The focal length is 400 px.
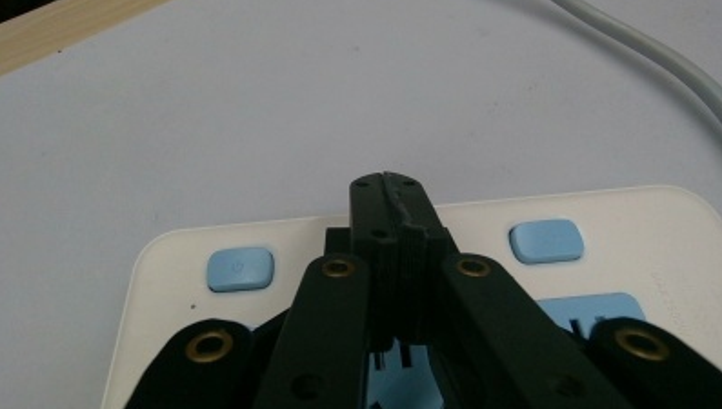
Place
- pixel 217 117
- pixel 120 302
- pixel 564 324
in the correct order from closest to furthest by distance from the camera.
pixel 564 324 → pixel 120 302 → pixel 217 117

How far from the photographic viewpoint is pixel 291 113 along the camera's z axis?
0.581 feet

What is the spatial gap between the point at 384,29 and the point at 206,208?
0.13 m

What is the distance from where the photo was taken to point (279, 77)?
0.19m

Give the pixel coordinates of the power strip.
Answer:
(624, 226)

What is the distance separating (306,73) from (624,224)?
145 mm

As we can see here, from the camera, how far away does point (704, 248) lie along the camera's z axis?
105 millimetres

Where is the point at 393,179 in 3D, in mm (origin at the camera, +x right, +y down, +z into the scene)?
(9, -7, 104)

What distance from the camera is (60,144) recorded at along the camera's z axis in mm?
176

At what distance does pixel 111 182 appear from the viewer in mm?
163

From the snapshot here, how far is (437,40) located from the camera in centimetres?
19.7

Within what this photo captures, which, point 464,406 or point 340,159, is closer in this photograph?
point 464,406

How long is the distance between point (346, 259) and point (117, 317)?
0.10m

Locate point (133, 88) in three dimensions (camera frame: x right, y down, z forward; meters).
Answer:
(-0.112, -0.057, 0.192)

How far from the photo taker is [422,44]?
196mm

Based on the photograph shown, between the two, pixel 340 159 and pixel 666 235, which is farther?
pixel 340 159

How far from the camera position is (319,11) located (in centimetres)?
21.4

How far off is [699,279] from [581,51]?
0.418 feet
